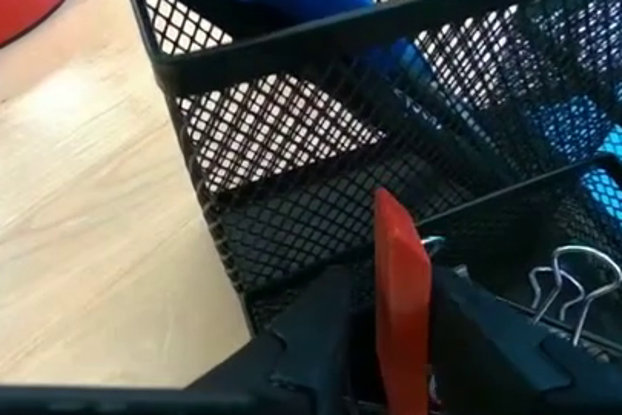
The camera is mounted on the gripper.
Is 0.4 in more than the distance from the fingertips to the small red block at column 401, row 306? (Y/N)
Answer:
N
